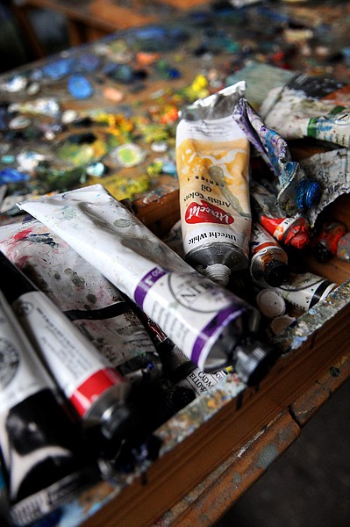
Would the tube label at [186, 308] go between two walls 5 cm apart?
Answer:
yes
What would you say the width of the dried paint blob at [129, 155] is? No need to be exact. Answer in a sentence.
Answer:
Edge to edge, the dried paint blob at [129, 155] spans 3 cm.
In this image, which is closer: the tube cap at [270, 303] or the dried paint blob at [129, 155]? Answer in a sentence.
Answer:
Looking at the tube cap at [270, 303] and the dried paint blob at [129, 155], what sits nearer the lens is the tube cap.
